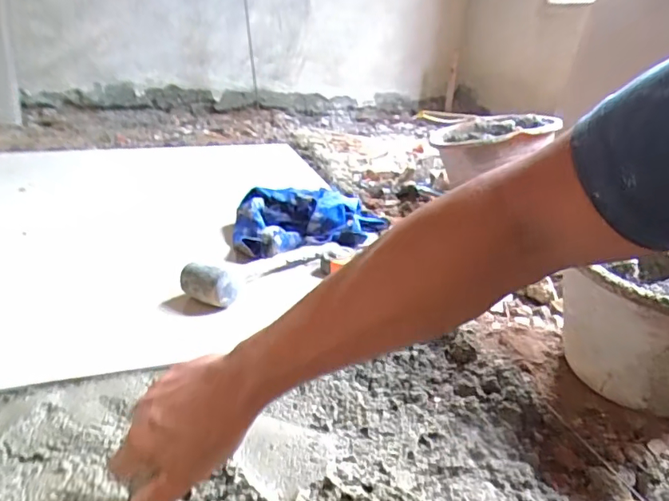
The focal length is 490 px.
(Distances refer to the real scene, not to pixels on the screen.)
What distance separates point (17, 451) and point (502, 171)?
51.9 centimetres

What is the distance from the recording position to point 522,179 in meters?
0.272

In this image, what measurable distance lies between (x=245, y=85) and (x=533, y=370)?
2161 mm

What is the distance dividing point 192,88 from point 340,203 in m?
1.698

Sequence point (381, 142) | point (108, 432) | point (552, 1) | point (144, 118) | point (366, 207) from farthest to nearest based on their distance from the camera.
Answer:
point (144, 118)
point (381, 142)
point (552, 1)
point (366, 207)
point (108, 432)

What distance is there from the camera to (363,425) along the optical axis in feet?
1.743

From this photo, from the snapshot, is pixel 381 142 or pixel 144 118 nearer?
pixel 381 142

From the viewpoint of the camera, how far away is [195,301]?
0.719 m

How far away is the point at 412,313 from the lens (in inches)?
11.60

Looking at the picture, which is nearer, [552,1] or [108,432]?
[108,432]

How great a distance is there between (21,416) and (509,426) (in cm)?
52.8

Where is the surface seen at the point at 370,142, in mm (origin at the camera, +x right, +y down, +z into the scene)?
(153, -456, 2063)

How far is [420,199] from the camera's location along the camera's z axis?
1.265 metres

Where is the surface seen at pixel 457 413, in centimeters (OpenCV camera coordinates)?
(13.6, 17.9, 53.9)

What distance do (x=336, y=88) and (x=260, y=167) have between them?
3.745 ft

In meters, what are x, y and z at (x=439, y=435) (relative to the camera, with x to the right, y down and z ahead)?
(0.110, 0.193, 0.513)

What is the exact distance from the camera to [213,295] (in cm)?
70.4

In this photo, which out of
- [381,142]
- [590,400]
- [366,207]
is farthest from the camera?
[381,142]

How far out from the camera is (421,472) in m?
0.472

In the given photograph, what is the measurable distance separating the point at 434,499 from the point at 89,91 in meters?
2.343

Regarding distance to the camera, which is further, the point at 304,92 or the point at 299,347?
the point at 304,92

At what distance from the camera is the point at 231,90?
96.21 inches

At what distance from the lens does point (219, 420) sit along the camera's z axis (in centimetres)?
32.1
